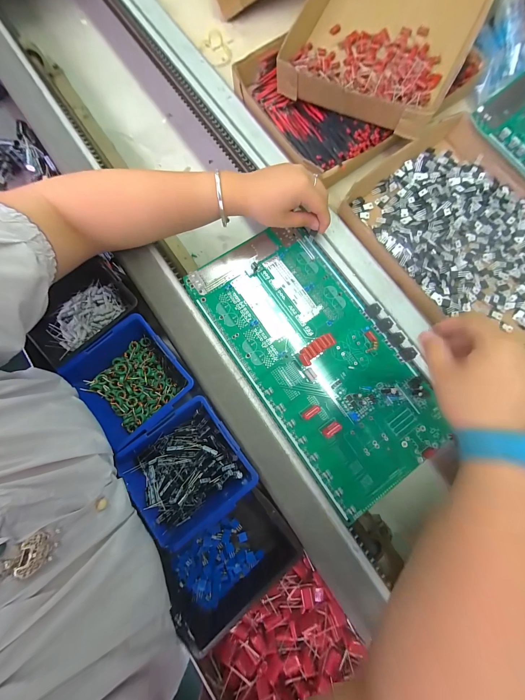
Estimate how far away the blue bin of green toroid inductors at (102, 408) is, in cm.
30.3
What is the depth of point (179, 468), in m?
0.259
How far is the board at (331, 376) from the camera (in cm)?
30.4
